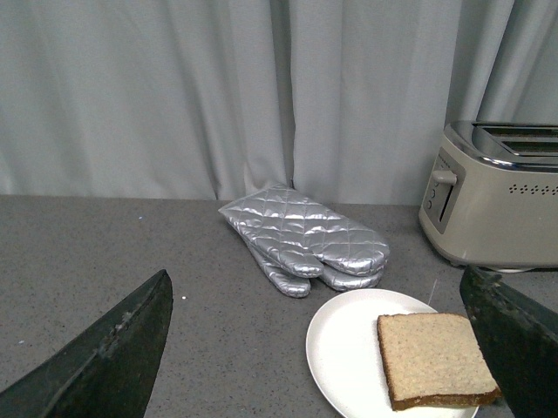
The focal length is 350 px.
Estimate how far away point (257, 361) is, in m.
0.390
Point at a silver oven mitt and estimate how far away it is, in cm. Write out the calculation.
Position in the image: (291, 234)
Edge pixels: (223, 207), (374, 285)
Apparent size = sqrt((374 - 223)**2 + (285 - 207)**2) = 170 px
Real size ~ 27.7 cm
Depth = focal length * real size / apparent size = 350 * 27.7 / 170 = 57.0 cm
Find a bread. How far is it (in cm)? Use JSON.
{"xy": [434, 366], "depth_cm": 36.9}
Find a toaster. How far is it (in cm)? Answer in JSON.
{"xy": [489, 209], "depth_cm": 46.1}
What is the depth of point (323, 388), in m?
0.358
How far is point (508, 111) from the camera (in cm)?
59.4
